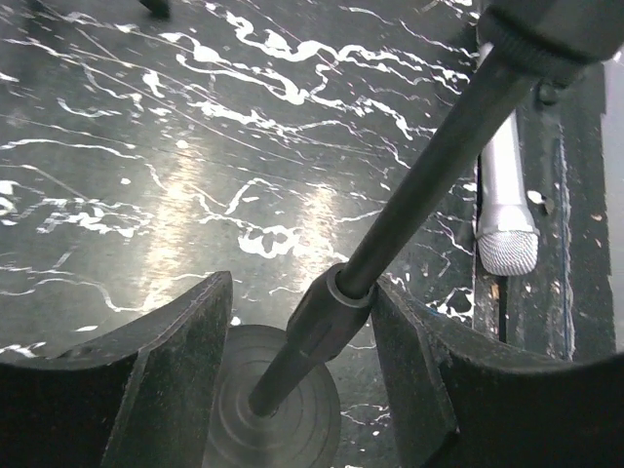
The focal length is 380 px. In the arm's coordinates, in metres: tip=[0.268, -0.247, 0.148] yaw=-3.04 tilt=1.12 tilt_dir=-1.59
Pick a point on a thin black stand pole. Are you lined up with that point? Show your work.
Thin black stand pole: at (439, 166)
Going straight down, the gripper lands at: (300, 283)
Error right in the image ~ 0.014 m
Error up in the image ~ 0.021 m
Image right, in the arm's axes = (cos(yaw), sin(yaw)) = (cos(-3.04), sin(-3.04)) = (-0.995, -0.101)
Image up, in the arm's axes = (-sin(yaw), cos(yaw)) = (0.101, -0.995)
Move = error right * image right + error up * image up = 0.014 * (-0.995, -0.101) + 0.021 * (0.101, -0.995) = (-0.012, -0.022) m
Goal = tip + move = (0.268, -0.247) + (-0.012, -0.022) = (0.256, -0.269) m
Length of the move = sqrt((-0.012)**2 + (-0.022)**2) = 0.025 m
Lined up (within 0.02 m)? 0.025 >= 0.02, so no
